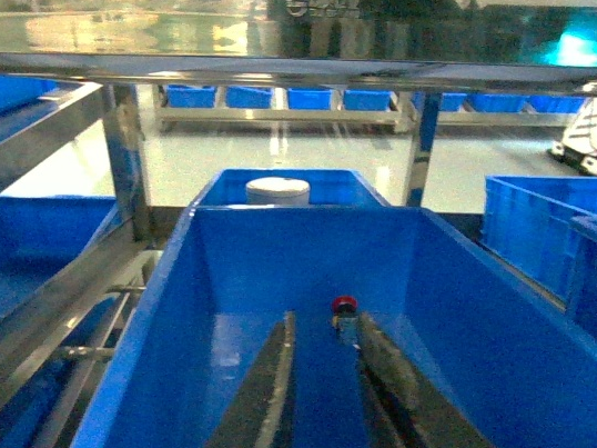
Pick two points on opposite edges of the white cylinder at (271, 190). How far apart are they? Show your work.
Actual span ≈ 13.5 cm
Opposite edges: (246, 190), (308, 191)
Span in the image = √((308 − 246)² + (191 − 190)²) = 62 px
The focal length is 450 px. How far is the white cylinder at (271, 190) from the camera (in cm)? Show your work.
Depth = focal length × actual span / span in the image = 450 × 13.5 / 62 = 98.0 cm
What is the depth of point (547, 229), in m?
0.838
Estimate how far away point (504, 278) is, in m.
0.437
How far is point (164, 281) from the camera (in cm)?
41.7
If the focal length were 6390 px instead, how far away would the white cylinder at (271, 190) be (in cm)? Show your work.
Depth = focal length × actual span / span in the image = 6390 × 13.5 / 62 = 1391.4 cm
